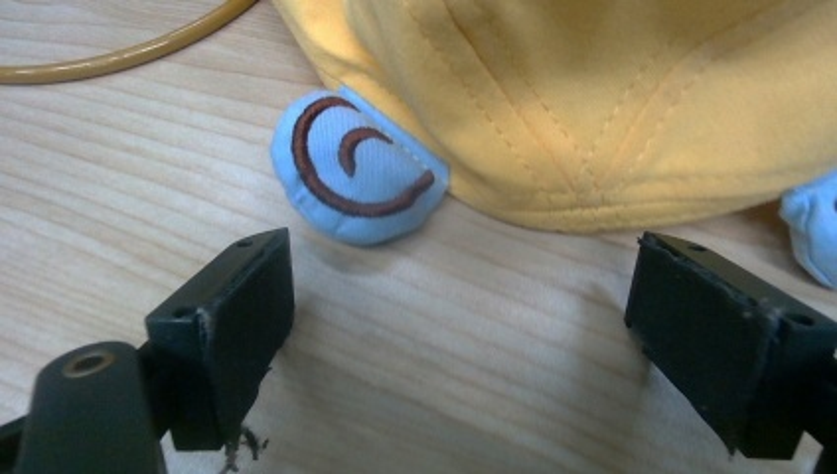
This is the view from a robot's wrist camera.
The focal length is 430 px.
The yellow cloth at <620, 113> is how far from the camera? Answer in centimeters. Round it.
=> approximately 9 centimeters
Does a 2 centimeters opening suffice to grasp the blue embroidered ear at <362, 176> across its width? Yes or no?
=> no
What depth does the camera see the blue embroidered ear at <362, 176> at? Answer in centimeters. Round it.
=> approximately 10 centimeters
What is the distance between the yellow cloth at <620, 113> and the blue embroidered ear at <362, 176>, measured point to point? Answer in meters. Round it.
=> approximately 0.06 meters
